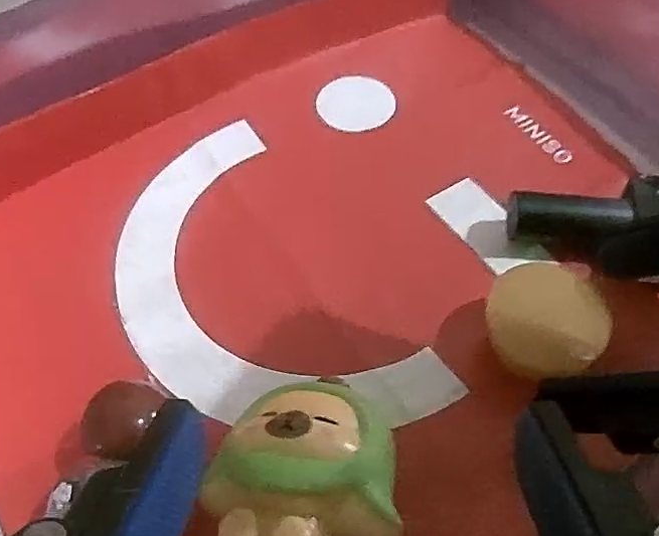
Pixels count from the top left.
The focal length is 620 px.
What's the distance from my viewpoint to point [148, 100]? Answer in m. Point [148, 100] sits about 0.229m away.
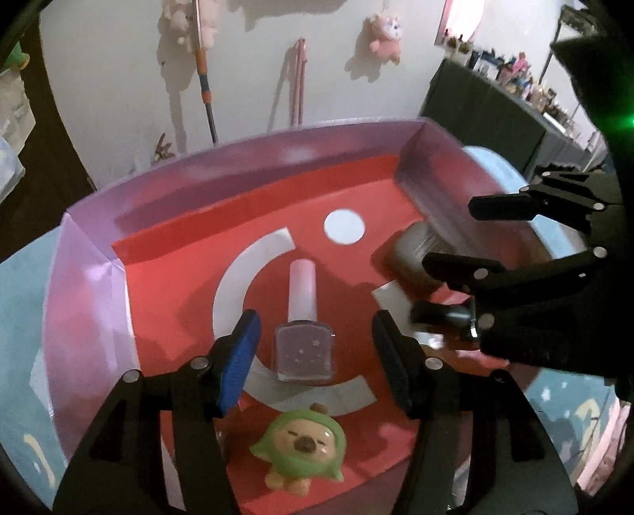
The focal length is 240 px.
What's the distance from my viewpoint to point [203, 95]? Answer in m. Point [203, 95] sits about 0.649m away.
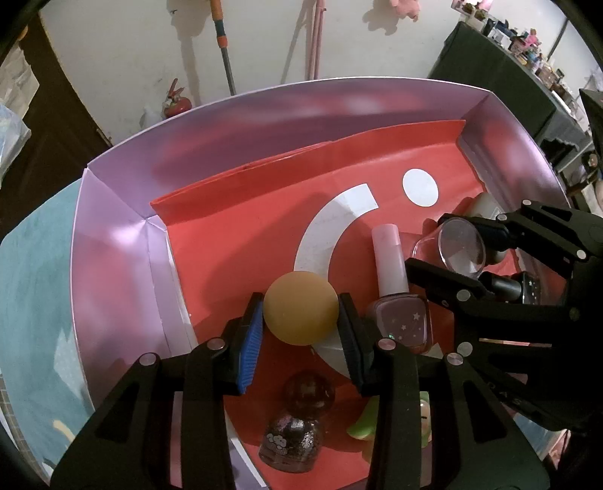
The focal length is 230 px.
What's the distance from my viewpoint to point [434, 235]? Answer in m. Point [434, 235] sits about 0.121m away.
